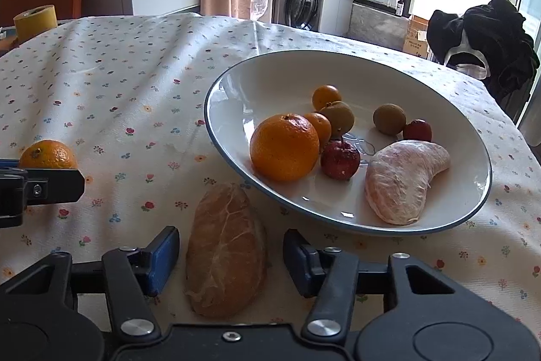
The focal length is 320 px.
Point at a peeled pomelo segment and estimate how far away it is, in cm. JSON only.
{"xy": [225, 253], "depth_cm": 14.2}
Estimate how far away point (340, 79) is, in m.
0.271
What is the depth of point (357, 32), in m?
2.493
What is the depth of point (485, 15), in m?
0.751
